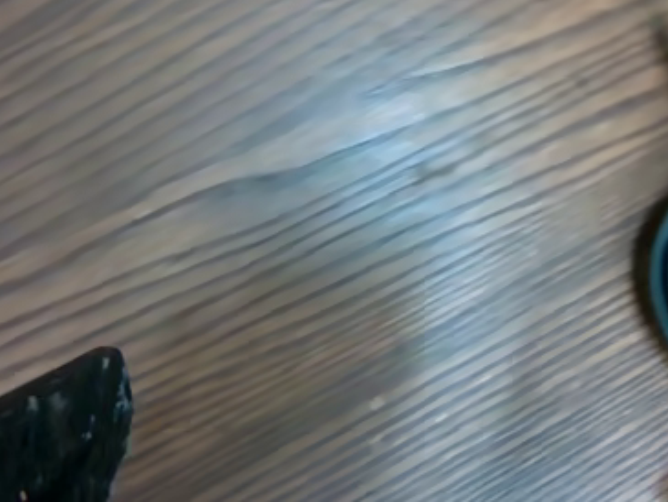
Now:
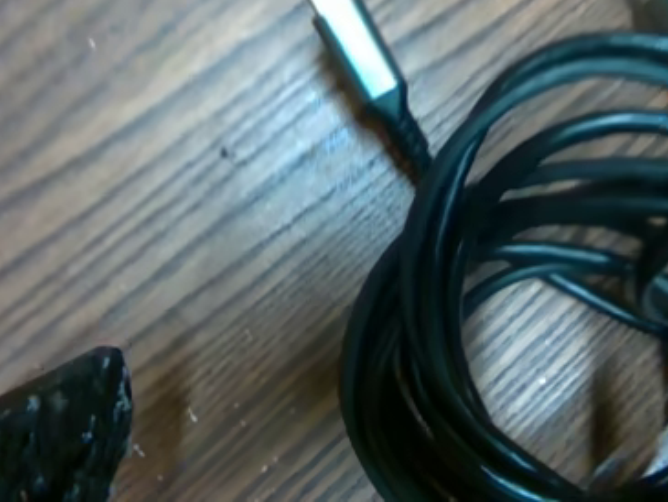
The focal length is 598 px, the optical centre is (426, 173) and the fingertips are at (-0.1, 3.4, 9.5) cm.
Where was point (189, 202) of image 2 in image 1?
[552, 109]
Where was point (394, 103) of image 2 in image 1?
out of view
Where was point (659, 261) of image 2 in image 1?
out of view
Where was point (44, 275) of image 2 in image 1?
[451, 131]
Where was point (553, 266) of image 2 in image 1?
out of view
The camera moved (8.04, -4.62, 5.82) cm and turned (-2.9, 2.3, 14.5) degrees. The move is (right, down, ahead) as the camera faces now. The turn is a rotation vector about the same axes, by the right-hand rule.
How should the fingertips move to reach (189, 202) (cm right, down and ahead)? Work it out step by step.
Match in image 1: (552, 109)
Lens distortion: small
With the camera's turn undone = (552, 109) rotated by (2.9, -2.3, -14.5) degrees = (504, 52)
Disparity in x = 504 − 189 = 315 px
Pixels from centre = 504 − 426 = 78 px
Depth = (focal length × move right − pixels from centre × move ahead) / disparity = (598 × 8.04 − 78 × 5.82) / 315 = (4807.92 − 453.96) / 315 = 4353.96 / 315 = 13.8 cm
Right of the camera = (x − centre x) × depth / focal length = (189 − 426) × 13.8 / 598 = -5.5 cm
Down from the camera = (y − centre y) × depth / focal length = (202 − 173) × 13.8 / 598 = 0.7 cm
From the fingertips = (right, down, depth) − fingertips = (-5.5, 0.7, 13.8) − (-0.1, 3.4, 9.5) = (-5.4, -2.7, 4.3) cm
Would closing now pinch that exact spot? no
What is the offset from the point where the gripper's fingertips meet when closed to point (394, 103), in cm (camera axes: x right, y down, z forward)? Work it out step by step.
Match in image 1: out of view, so can't triangulate
Depth ≈ 13.1 cm
Right of the camera = (x − centre x) × depth / focal length = (394 − 426) × 13.1 / 598 = -0.7 cm
Down from the camera = (y − centre y) × depth / focal length = (103 − 173) × 13.1 / 598 = -1.5 cm
From the fingertips = (right, down, depth) − fingertips = (-0.7, -1.5, 13.1) − (-0.1, 3.4, 9.5) = (-0.6, -4.9, 3.6) cm
Would closing now pinch that exact spot? no
